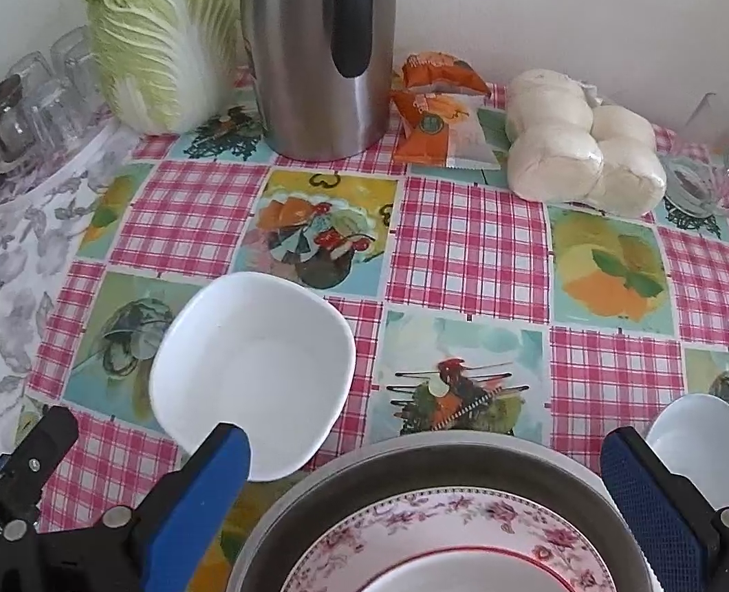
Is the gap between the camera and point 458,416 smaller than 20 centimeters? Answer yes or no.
No.
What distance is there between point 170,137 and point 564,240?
Around 40.7 centimeters.
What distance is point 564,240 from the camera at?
Around 31.9 centimeters.
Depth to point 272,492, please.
Around 24.1 centimeters.
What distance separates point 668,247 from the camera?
Around 31.8 centimeters.
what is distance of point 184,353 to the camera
Around 23.4 centimeters.
